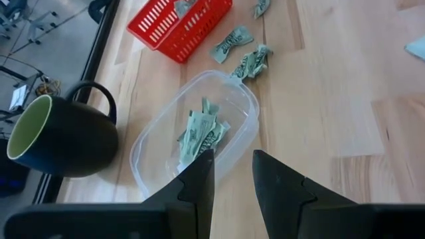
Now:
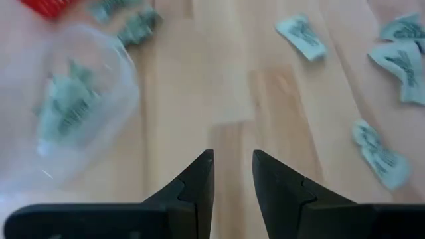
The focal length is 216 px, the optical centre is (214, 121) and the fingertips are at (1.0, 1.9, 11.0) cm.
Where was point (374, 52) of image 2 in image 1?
out of view
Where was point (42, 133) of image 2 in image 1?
[181, 155]
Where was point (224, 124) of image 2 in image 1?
[347, 156]
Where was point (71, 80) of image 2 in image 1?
[203, 115]
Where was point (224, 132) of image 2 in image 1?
[347, 164]
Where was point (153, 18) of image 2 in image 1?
[266, 53]
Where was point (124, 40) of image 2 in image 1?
[241, 76]
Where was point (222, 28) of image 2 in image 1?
[337, 57]
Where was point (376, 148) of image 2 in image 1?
out of view
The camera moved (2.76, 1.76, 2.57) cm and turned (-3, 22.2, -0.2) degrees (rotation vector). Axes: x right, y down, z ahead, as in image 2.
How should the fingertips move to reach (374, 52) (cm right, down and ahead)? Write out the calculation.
Match in image 1: out of view, so can't triangulate
Depth ≈ 19.2 cm
Right of the camera ≈ 14.5 cm
Down from the camera ≈ -6.2 cm
Offset = (right, down, depth) − fingertips = (14.5, -6.2, 19.2) − (1.0, 1.9, 11.0) = (13.5, -8.1, 8.2) cm
Would closing now pinch that exact spot? no
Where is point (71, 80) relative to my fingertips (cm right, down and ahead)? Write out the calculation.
Match in image 1: (203, 115)
Lens distortion: small
Without the rotation = (203, 115) rotated by (3, -22.2, 0.2) degrees = (113, 102)
Shift in x = 113 − 71 = 42 px
Pixels from centre = 113 − 214 = -101 px
Depth = (focal length × move right − pixels from centre × move ahead) ÷ shift = (216 × 2.76 − (-101) × 2.57) ÷ 42 = (596.16 − (-259.57)) ÷ 42 = 855.73 ÷ 42 = 20.4 cm
Right of the camera ≈ -13.7 cm
Down from the camera ≈ -3.9 cm
Offset = (right, down, depth) − fingertips = (-13.7, -3.9, 20.4) − (1.0, 1.9, 11.0) = (-14.7, -5.8, 9.4) cm
Would closing now pinch that exact spot? no
